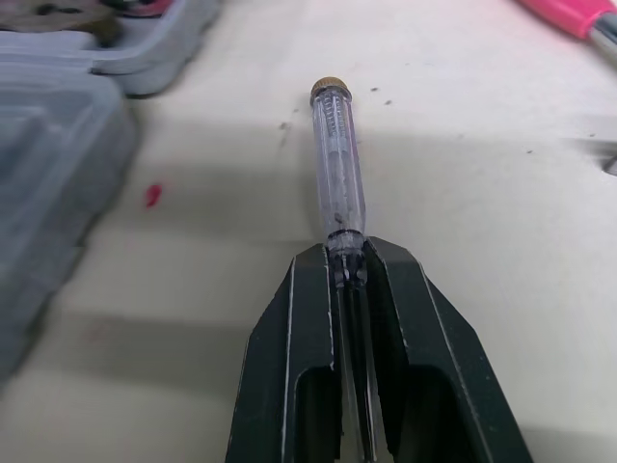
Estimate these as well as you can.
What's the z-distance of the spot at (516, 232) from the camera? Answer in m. 0.107m
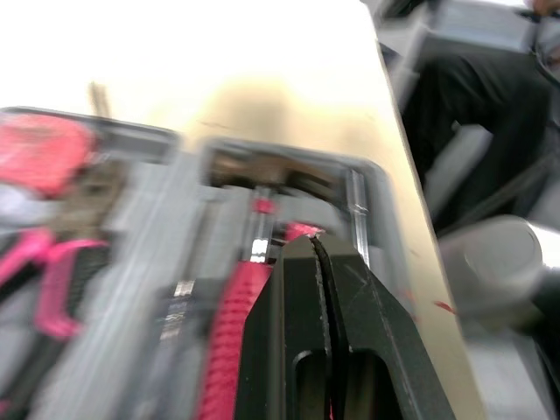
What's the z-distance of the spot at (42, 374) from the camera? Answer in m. 0.118m
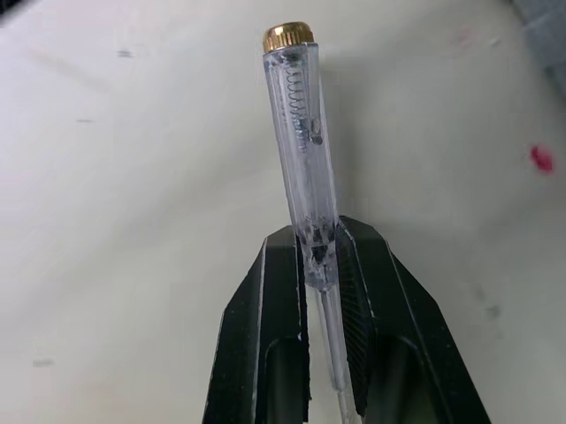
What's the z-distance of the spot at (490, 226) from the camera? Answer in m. 0.104m
